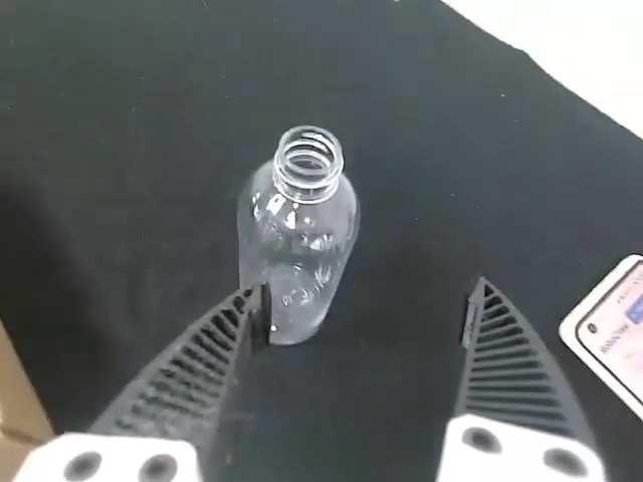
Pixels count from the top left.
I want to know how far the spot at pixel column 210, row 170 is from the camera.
about 0.246 m

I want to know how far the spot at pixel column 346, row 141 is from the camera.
about 0.265 m

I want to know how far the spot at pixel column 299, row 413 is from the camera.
about 0.194 m

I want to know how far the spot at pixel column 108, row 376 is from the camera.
about 0.193 m

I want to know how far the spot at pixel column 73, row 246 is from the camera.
about 0.218 m

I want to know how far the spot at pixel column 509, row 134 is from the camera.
about 0.279 m

